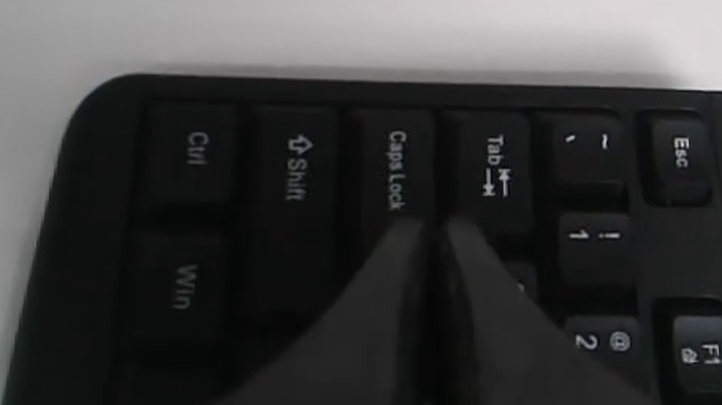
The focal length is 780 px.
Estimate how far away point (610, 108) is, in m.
0.161
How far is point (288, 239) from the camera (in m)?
0.142
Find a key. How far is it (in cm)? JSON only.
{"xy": [192, 136], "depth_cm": 14.8}
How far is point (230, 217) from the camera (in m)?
0.144
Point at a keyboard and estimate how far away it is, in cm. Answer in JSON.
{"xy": [217, 206], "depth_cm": 14.4}
